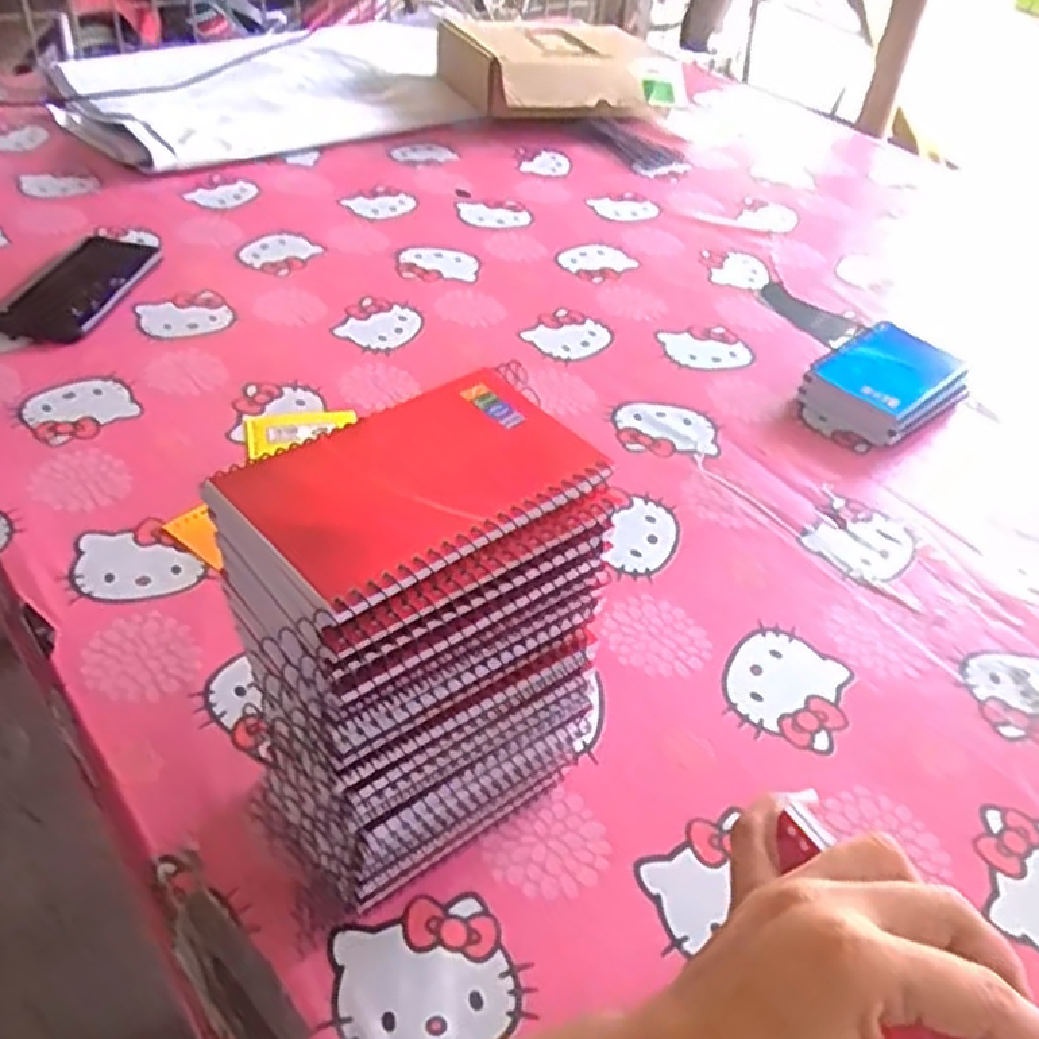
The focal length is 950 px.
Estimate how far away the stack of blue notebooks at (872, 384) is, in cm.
79.3
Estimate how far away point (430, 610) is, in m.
0.372
